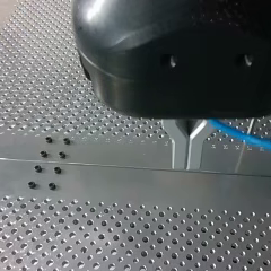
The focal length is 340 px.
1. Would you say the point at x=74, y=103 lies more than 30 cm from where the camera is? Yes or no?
yes
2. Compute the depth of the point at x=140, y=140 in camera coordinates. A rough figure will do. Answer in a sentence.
The camera depth at the point at x=140, y=140 is 58 cm.
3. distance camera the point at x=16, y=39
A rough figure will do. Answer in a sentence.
The range from the camera to the point at x=16, y=39 is 79 cm.
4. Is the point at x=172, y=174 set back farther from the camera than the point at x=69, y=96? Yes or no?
no
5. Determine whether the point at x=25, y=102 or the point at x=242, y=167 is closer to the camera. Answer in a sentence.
For the point at x=25, y=102 versus the point at x=242, y=167, closer to the camera is the point at x=242, y=167.
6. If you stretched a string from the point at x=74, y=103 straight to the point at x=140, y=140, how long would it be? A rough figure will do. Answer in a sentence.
The actual distance between the point at x=74, y=103 and the point at x=140, y=140 is close to 16 cm.
